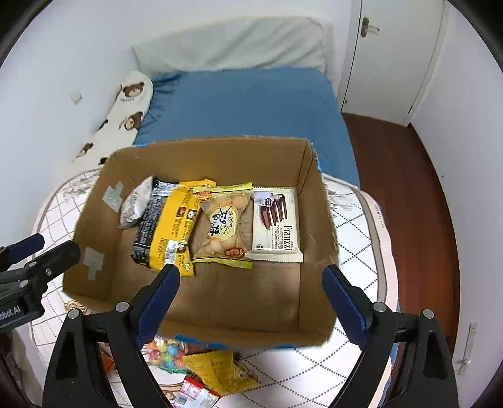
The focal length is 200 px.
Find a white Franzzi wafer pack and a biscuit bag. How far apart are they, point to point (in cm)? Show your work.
White Franzzi wafer pack: at (275, 204), depth ≈ 28.7 cm
Biscuit bag: at (222, 204), depth ≈ 27.7 cm
Offset across the image ≈ 7.6 cm
Depth offset = 28.7 − 27.7 = 1.0 cm
Total distance = √(offset across the image² + depth offset²) = √(7.6² + 1.0²) = 7.7 cm
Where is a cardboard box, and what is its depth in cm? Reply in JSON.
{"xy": [271, 303], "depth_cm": 24.4}
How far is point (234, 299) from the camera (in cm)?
24.9
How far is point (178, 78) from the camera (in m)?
1.116
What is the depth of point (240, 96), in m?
0.952
